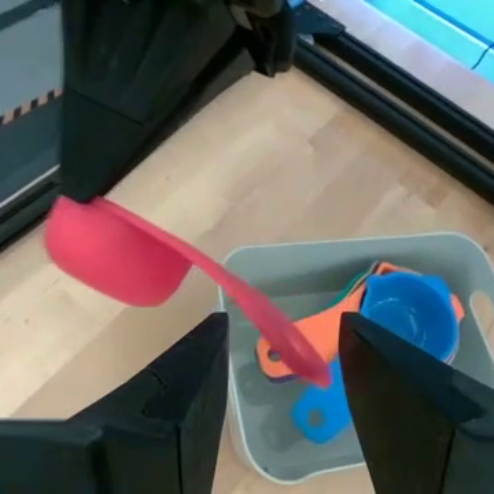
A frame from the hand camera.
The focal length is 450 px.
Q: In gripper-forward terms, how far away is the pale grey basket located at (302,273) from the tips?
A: Approx. 20.6 cm.
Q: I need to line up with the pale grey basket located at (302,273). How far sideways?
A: 3.4 cm to the right.
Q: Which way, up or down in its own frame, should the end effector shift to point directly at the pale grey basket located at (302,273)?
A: Down.
